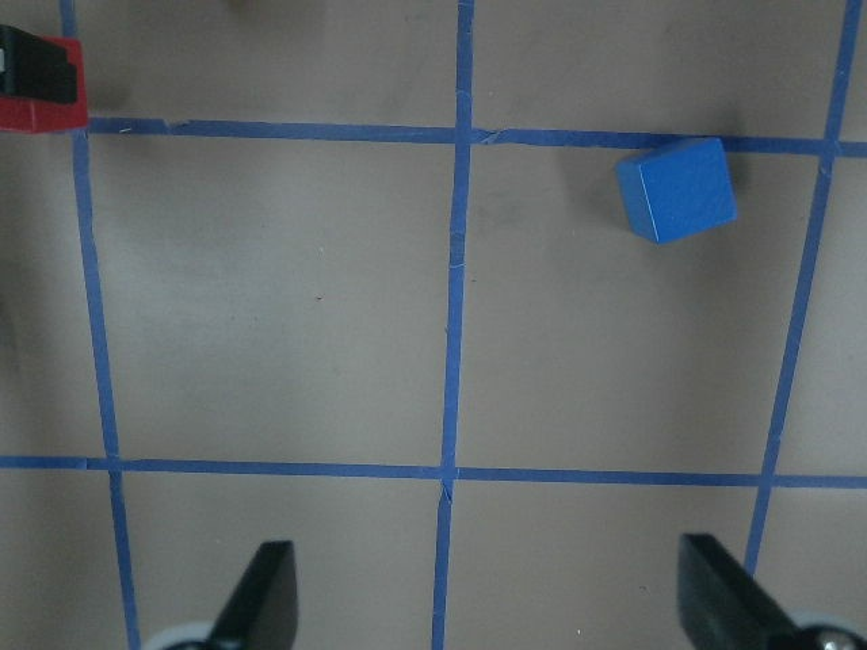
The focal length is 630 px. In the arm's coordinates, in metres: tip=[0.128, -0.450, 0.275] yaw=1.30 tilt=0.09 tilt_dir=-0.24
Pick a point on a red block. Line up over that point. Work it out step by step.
Red block: pixel (22, 115)
Going straight down, the gripper lands at: (452, 327)
Offset right in the image: about -0.240 m
Offset up in the image: about 0.140 m
Image right, in the arm's axes = (cos(yaw), sin(yaw)) = (cos(1.30), sin(1.30)) = (0.267, 0.964)
Image up, in the arm's axes = (-sin(yaw), cos(yaw)) = (-0.964, 0.267)
Move = offset right * image right + offset up * image up = -0.240 * (0.267, 0.964) + 0.140 * (-0.964, 0.267) = (-0.199, -0.194) m
New position = tip + move = (0.128, -0.450) + (-0.199, -0.194) = (-0.071, -0.644) m
Distance to move = sqrt((-0.199)^2 + (-0.194)^2) = 0.278 m
Lined up to begin with (within 0.02 m)? 0.278 >= 0.02, so no
